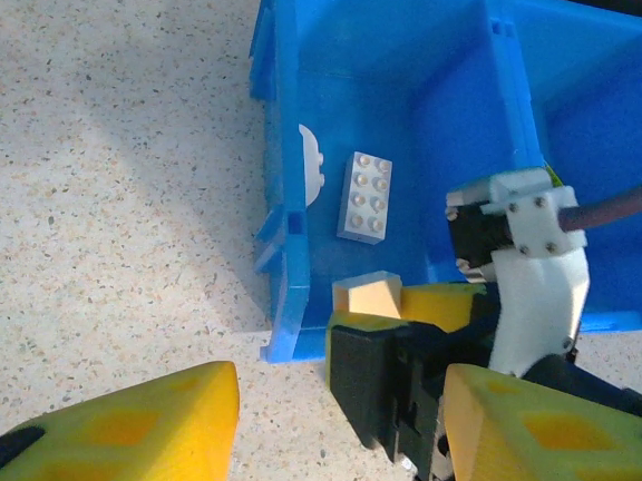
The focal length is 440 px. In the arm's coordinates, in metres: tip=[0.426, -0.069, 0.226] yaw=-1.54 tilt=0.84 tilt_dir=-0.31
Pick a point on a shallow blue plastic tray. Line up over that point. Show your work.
Shallow blue plastic tray: at (459, 78)
Where the gripper would land: (231, 369)
Offset right in the picture ≈ 0.138 m
Offset up in the picture ≈ 0.203 m
Picture right, in the arm's axes = (cos(yaw), sin(yaw)) = (cos(-1.54), sin(-1.54)) = (0.031, -1.000)
Picture up, in the arm's axes = (-sin(yaw), cos(yaw)) = (1.000, 0.031)
Move = offset right × picture right + offset up × picture up = 0.138 × (0.031, -1.000) + 0.203 × (1.000, 0.031) = (0.207, -0.132) m
Goal = tip + move = (0.426, -0.069) + (0.207, -0.132) = (0.633, -0.201) m
Length of the move = √(0.207² + (-0.132)²) = 0.246 m
Lined up to begin with (within 0.02 m)? 0.246 ≥ 0.02, so no
